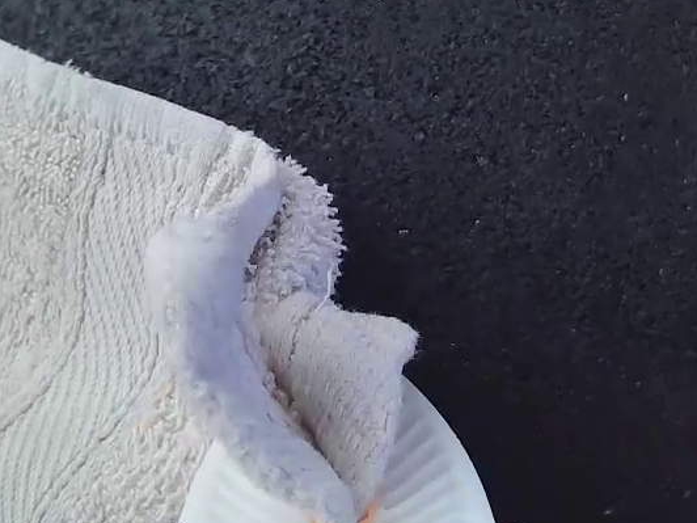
How far into the scene is the spot at 562,46, counting from the camera, in cm? Say it as you would aloud.
Eleven centimetres.
Need to know the nearer one: the spot at 191,51 or the spot at 640,261.
The spot at 640,261.
What is the depth value of the spot at 651,47, in cm? Say it as you would aloud.
Eleven centimetres.
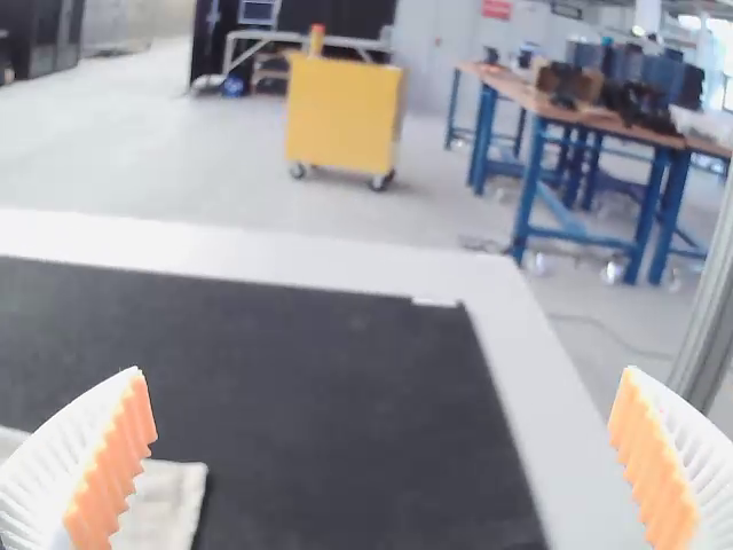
How far into the scene is the spot at 417,482, counting from the camera, in cm? Say it as you would aloud.
Fifty-nine centimetres.
Need to know the nearer one: the spot at 142,273 or the spot at 354,72.
The spot at 142,273.
What is the depth value of the spot at 141,312, in cm? Say it as you would aloud.
Eighty-two centimetres.
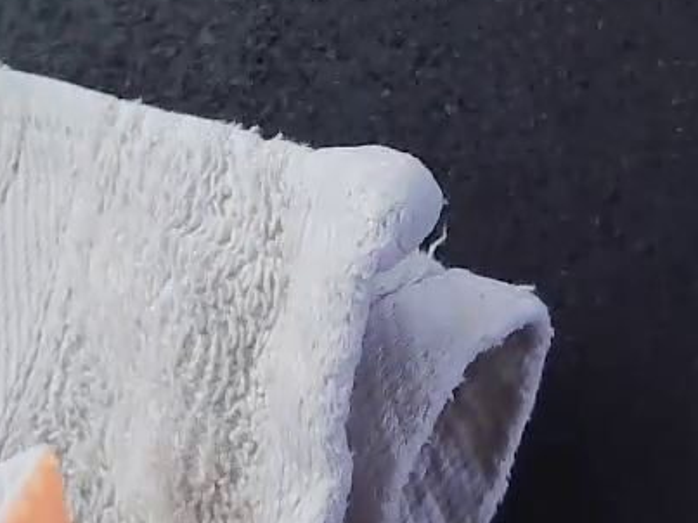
How far into the scene is the spot at 489,153, counting from the camera, in cm? Say it as you would aloud.
Fourteen centimetres.
What is the depth value of the spot at 565,129, in cm? Say it as you would aloud.
Fourteen centimetres.
